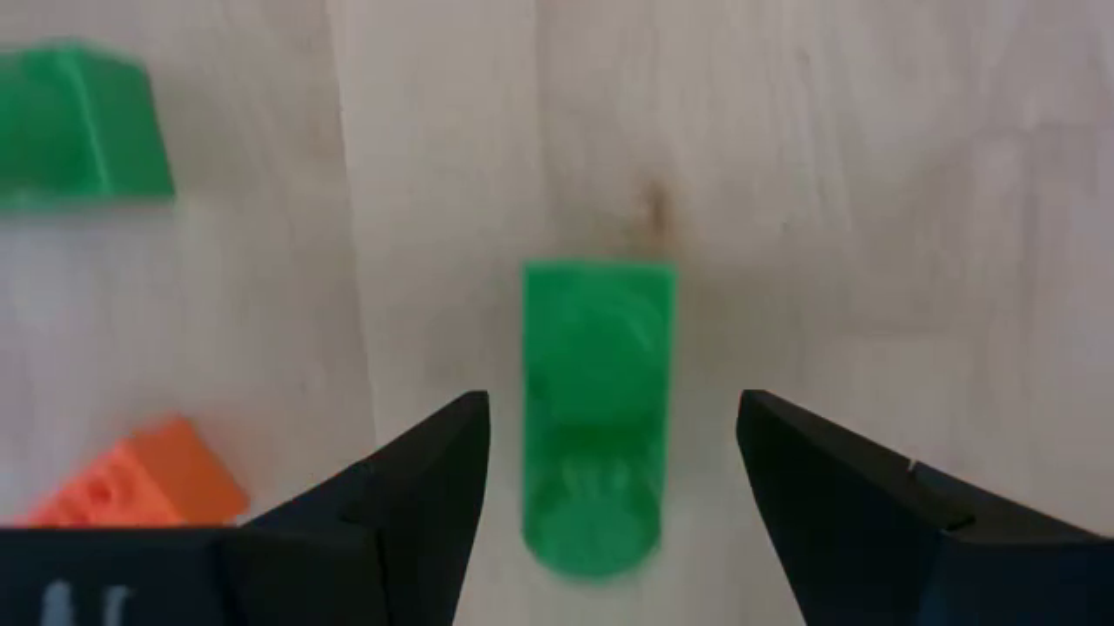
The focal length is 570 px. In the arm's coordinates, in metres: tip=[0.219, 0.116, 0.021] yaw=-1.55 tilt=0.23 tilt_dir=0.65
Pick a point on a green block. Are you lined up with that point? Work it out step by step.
Green block: pixel (597, 414)
Where the gripper would land: (614, 410)
Error right in the image ≈ -0.003 m
Error up in the image ≈ 0.001 m
Image right, in the arm's axes = (cos(yaw), sin(yaw)) = (cos(-1.55), sin(-1.55)) = (0.021, -1.000)
Image up, in the arm's axes = (-sin(yaw), cos(yaw)) = (1.000, 0.021)
Move = error right * image right + error up * image up = -0.003 * (0.021, -1.000) + 0.001 * (1.000, 0.021) = (0.001, 0.003) m
New position = tip + move = (0.219, 0.116) + (0.001, 0.003) = (0.220, 0.119) m
Length of the move = sqrt(0.001^2 + 0.003^2) = 0.003 m
Lined up (within 0.02 m)? 0.003 < 0.02, so yes
